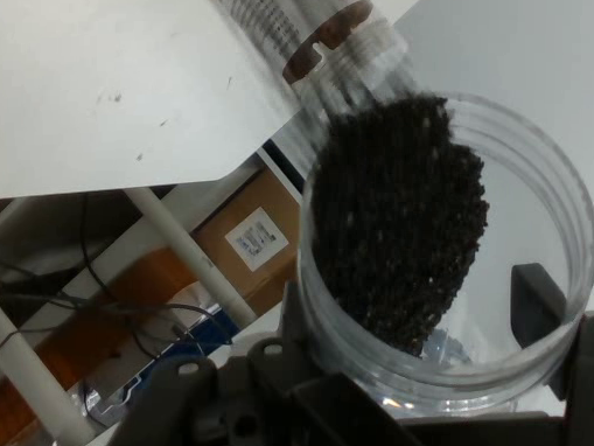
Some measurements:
What's the distance to the surface at [60, 396] from the camera position? Reply in plain English.

The surface at [60, 396] is at a depth of 81.4 cm.

Please tell me the depth of the surface at [41, 2] as seen from the camera. Reply in plain English.

Measured from the camera, the surface at [41, 2] is 34.2 cm away.

Is the surface at [4, 27] nearer the camera than the surface at [542, 85], or is it the reverse? Reply in plain English.

In the comparison between the surface at [4, 27] and the surface at [542, 85], the closer to the camera is the surface at [4, 27].

Are the camera and the surface at [231, 192] less than 210 cm apart? Write 1 for yes and 0 for no.

1

Estimate the distance from the camera to the surface at [72, 6]. Reply in plain English.

Looking through the camera, the surface at [72, 6] is about 36.1 cm away.

Can you tell how far the surface at [147, 274] is from the camera? Reply in plain English.

The camera is separated from the surface at [147, 274] by 136.4 cm.

How far is it from the surface at [41, 2] over to the surface at [231, 192]? Reply in plain English.

Measured point to point, the surface at [41, 2] and the surface at [231, 192] are 109.0 cm apart.

